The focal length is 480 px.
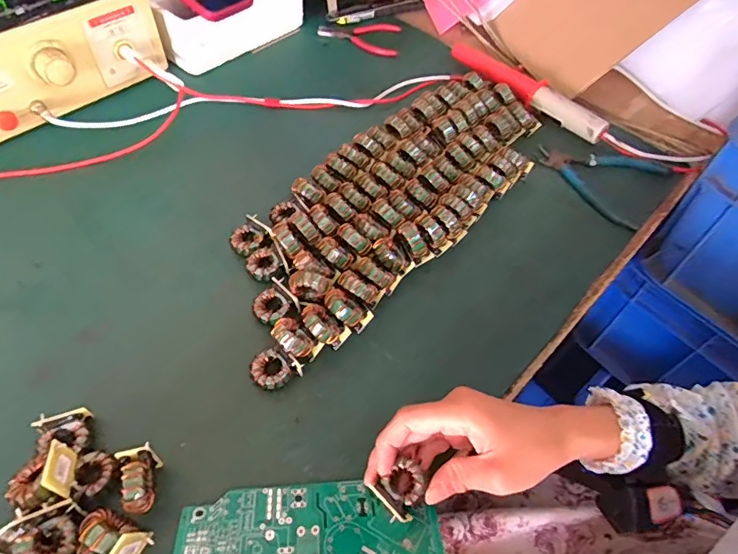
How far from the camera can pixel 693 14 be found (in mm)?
704

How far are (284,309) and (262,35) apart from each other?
18.16 inches

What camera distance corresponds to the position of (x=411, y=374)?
1.365 ft

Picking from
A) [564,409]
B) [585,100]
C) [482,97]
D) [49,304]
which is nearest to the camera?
[564,409]

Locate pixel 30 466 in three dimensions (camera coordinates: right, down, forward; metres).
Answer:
(-0.228, 0.128, 0.322)

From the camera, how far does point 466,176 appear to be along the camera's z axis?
523 millimetres

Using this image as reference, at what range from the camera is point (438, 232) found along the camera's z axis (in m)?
0.47

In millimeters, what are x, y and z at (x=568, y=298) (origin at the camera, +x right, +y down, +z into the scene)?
(198, 21, 476)

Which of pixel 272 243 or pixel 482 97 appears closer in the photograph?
pixel 272 243

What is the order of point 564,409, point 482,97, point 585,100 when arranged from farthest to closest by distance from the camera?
point 585,100
point 482,97
point 564,409

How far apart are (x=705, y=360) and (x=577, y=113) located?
33.1cm

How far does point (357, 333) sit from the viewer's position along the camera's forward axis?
1.406ft

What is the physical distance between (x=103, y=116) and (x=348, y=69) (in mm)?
336

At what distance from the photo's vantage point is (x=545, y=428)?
0.33 meters

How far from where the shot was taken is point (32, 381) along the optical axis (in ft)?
1.27

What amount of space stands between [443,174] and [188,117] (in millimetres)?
305

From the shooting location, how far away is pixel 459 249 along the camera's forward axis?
1.640 ft

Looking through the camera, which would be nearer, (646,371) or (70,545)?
(70,545)

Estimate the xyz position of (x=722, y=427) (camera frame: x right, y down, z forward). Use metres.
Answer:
(0.265, 0.113, 0.358)

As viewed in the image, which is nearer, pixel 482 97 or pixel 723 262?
pixel 723 262

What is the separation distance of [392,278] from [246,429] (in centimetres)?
18.4

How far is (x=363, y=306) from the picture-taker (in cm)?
42.8

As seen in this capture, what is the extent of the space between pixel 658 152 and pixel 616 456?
0.42m
